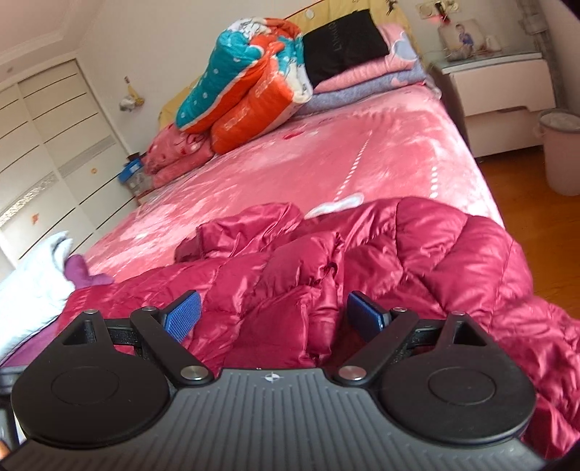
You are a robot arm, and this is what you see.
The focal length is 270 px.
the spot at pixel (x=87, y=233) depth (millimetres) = 1911
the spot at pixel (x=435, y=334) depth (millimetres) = 80
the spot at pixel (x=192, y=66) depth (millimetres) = 1488
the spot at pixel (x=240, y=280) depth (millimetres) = 164
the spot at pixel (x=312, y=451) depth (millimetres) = 37
